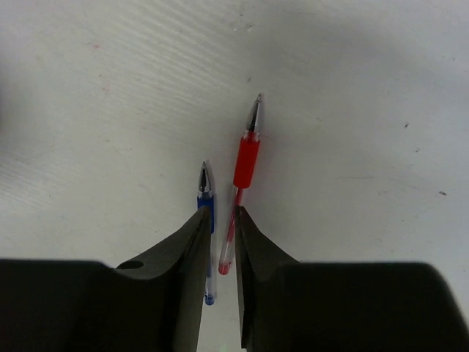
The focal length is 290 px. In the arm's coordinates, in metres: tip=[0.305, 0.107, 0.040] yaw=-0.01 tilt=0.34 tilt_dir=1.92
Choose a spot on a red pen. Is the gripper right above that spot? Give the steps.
Red pen: pixel (250, 143)
Going straight down, the gripper lands at: (230, 180)
Error right in the picture ≈ 0.011 m
Error up in the picture ≈ 0.029 m
Picture right, in the arm's axes = (cos(yaw), sin(yaw)) = (cos(-0.01), sin(-0.01)) = (1.000, -0.010)
Picture up, in the arm's axes = (-sin(yaw), cos(yaw)) = (0.010, 1.000)
Move = error right × picture right + error up × picture up = 0.011 × (1.000, -0.010) + 0.029 × (0.010, 1.000) = (0.011, 0.029) m
Target = tip + move = (0.305, 0.107) + (0.011, 0.029) = (0.316, 0.136) m
Distance to move = √(0.011² + 0.029²) = 0.031 m
Lined up (within 0.02 m)? 0.031 ≥ 0.02, so no
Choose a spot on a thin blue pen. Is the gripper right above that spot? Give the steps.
Thin blue pen: pixel (206, 193)
Going straight down, the gripper lands at: (230, 180)
Error right in the picture ≈ -0.015 m
Error up in the picture ≈ -0.008 m
Picture right, in the arm's axes = (cos(yaw), sin(yaw)) = (cos(-0.01), sin(-0.01)) = (1.000, -0.010)
Picture up, in the arm's axes = (-sin(yaw), cos(yaw)) = (0.010, 1.000)
Move = error right × picture right + error up × picture up = -0.015 × (1.000, -0.010) + (-0.008) × (0.010, 1.000) = (-0.015, -0.008) m
Target = tip + move = (0.305, 0.107) + (-0.015, -0.008) = (0.290, 0.099) m
Distance to move = √((-0.015)² + (-0.008)²) = 0.017 m
Lined up (within 0.02 m)? 0.017 < 0.02, so yes
